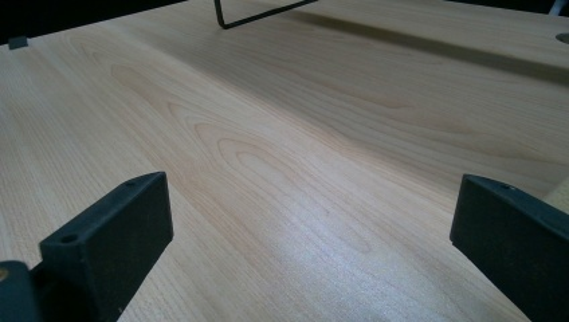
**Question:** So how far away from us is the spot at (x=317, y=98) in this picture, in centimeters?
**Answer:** 18.9 cm

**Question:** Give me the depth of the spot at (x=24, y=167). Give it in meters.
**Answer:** 0.143 m

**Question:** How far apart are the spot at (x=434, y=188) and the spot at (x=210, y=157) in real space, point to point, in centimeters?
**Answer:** 10.5 cm

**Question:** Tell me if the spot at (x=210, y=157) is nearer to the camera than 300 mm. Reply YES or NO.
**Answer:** YES

